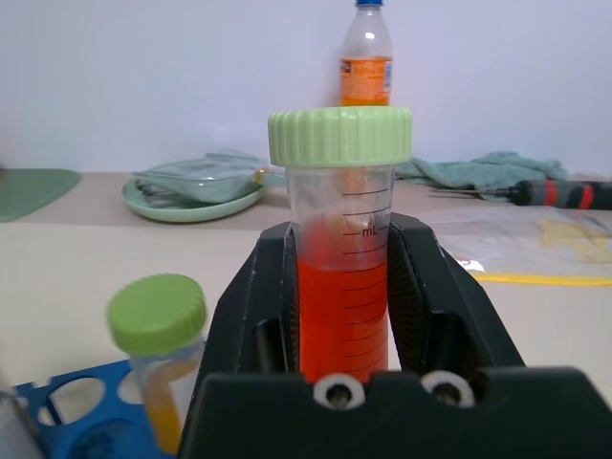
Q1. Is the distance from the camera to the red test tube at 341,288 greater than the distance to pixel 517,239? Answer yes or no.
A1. No

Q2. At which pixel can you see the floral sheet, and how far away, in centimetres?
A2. The camera can't see the floral sheet from here.

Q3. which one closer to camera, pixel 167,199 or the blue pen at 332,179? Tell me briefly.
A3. I don't see any blue pen in this image.

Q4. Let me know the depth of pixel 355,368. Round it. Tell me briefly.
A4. In this image, the depth of pixel 355,368 is roughly 10 cm.

